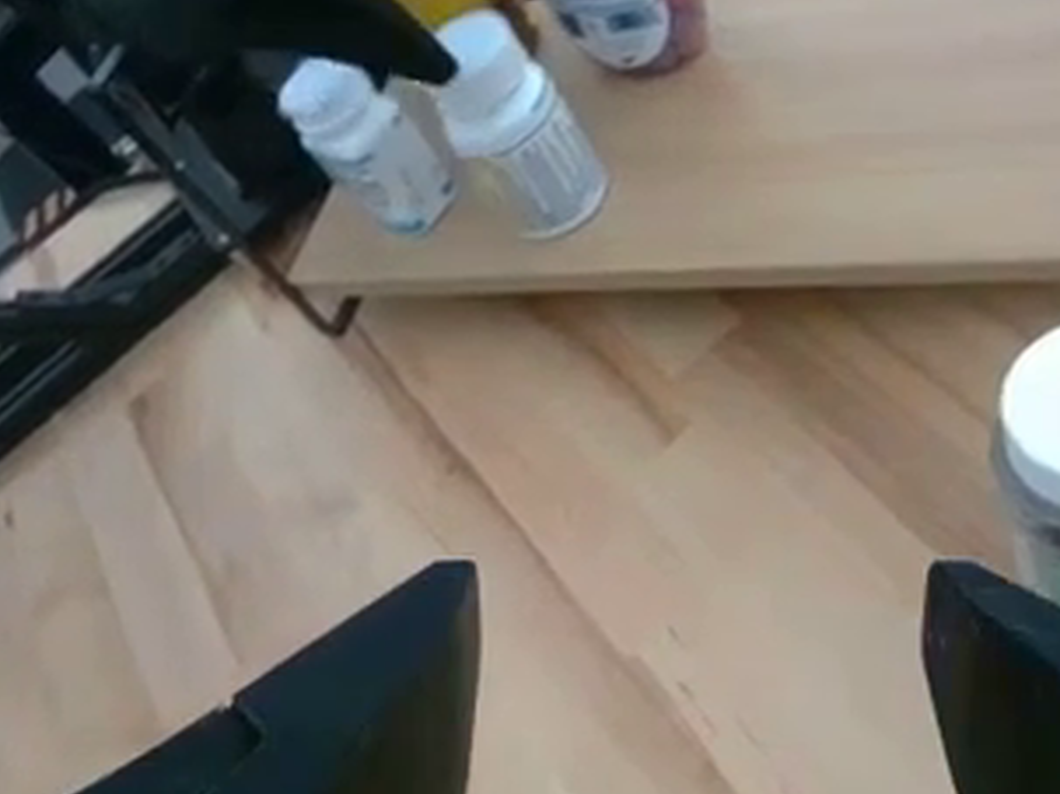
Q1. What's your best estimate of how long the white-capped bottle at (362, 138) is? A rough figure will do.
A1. 94 mm

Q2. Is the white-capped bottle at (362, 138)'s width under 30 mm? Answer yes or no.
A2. No

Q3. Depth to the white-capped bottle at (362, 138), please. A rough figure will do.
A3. 518 mm

